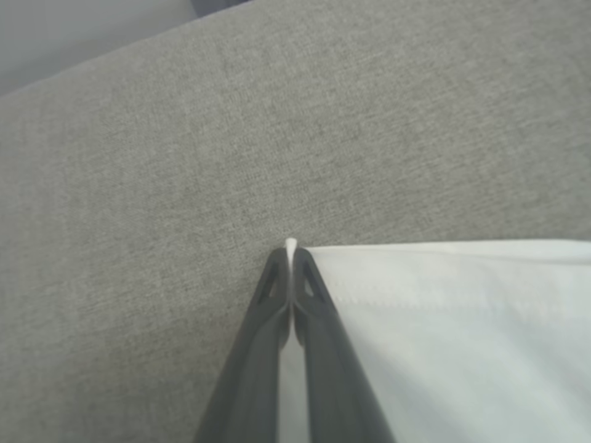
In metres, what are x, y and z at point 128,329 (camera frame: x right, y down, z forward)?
(-0.049, 0.032, 0.087)

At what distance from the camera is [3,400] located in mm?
84

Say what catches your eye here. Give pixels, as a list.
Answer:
- white sleeve (488, 338)

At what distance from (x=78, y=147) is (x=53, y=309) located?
0.055 meters

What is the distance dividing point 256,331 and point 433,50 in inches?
4.13

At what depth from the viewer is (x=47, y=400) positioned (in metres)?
0.084

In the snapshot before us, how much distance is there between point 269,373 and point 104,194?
0.259 feet

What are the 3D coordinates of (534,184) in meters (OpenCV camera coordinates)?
(0.074, -0.012, 0.091)

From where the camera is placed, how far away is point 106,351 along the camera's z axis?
0.282ft

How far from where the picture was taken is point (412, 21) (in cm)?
10.5

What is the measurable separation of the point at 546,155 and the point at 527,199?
0.054 feet

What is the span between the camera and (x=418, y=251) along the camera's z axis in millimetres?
91

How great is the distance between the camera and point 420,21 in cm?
10.4

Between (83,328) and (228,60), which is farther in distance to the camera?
(228,60)

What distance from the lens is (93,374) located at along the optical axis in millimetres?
85

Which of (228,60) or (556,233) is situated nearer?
(556,233)

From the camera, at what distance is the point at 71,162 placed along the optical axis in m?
0.104
